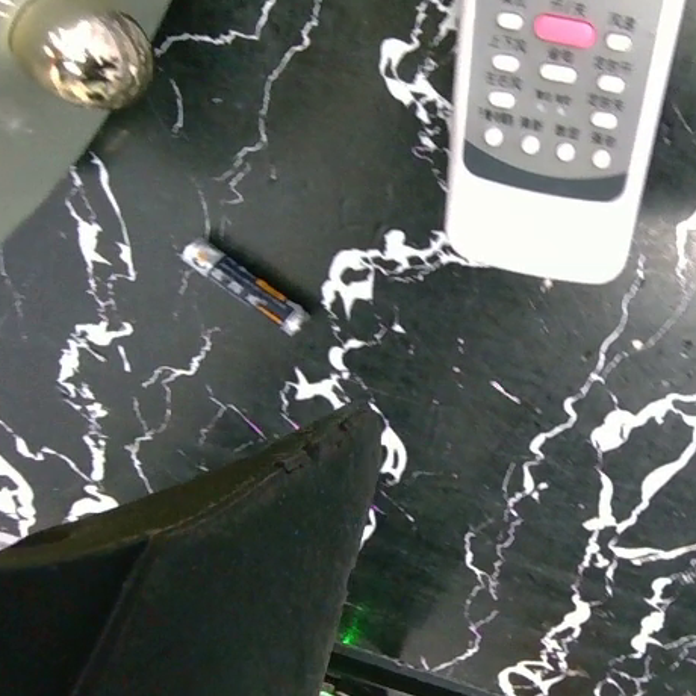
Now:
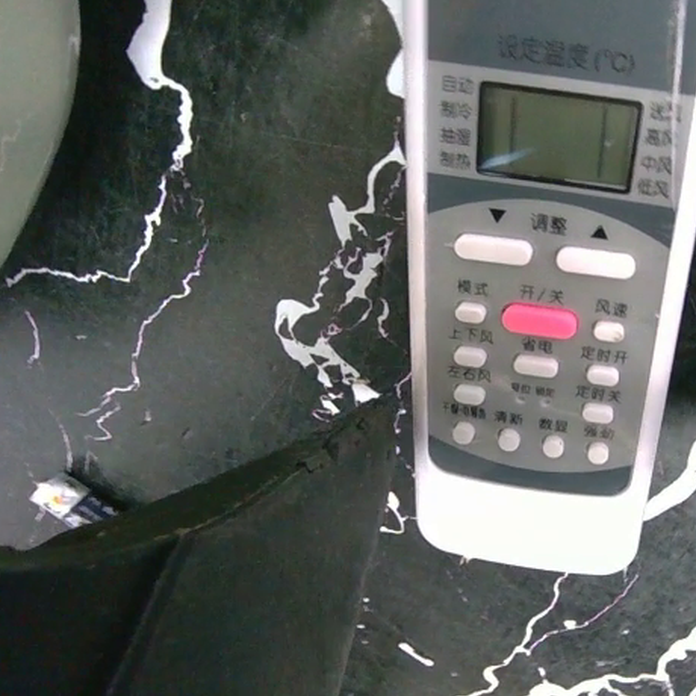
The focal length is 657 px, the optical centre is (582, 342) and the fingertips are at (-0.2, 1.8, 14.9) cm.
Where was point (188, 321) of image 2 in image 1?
[307, 72]
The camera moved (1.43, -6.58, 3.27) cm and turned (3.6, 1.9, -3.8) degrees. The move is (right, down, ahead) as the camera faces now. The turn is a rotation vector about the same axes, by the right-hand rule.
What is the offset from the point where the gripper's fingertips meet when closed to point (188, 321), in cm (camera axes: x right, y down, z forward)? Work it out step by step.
Same point in image 1: (307, 72)
Lens distortion: small
Without the rotation = (307, 72) rotated by (-3.6, -1.9, 3.8) degrees = (305, 98)
Parallax in y = 98 - 321 = -223 px
Pixels from centre = 98 - 342 = -244 px
Depth = (focal length * move down - pixels from centre * move ahead) / parallax = (657 * (-6.58) - (-244) * 3.27) / (-223) = (-4323.06 - (-797.88)) / (-223) = -3525.18 / (-223) = 15.8 cm
Right of the camera = (x - centre x) * depth / focal length = (188 - 582) * 15.8 / 657 = -9.5 cm
Down from the camera = (y - centre y) * depth / focal length = (321 - 342) * 15.8 / 657 = -0.5 cm
Offset = (right, down, depth) - fingertips = (-9.5, -0.5, 15.8) - (-0.2, 1.8, 14.9) = (-9.3, -2.3, 0.9) cm
Between the fingers? no
